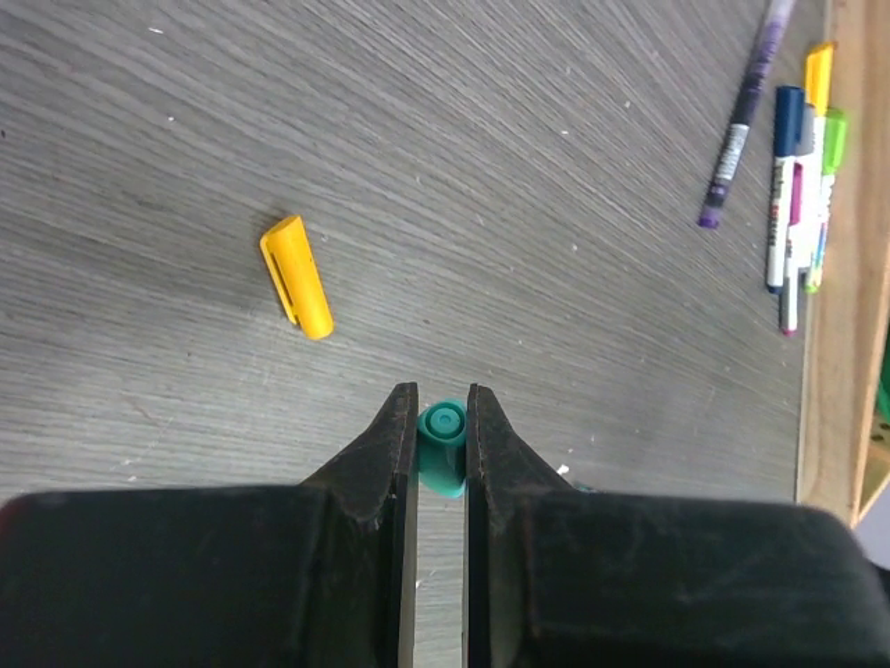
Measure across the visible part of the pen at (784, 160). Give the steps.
Real size ~ 13.9 cm
Edge pixels: (773, 292), (791, 86)
Size in the image = sqrt((791 - 773)**2 + (292 - 86)**2) = 207 px
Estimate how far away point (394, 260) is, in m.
0.208
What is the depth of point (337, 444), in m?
0.219
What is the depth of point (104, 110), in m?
0.143
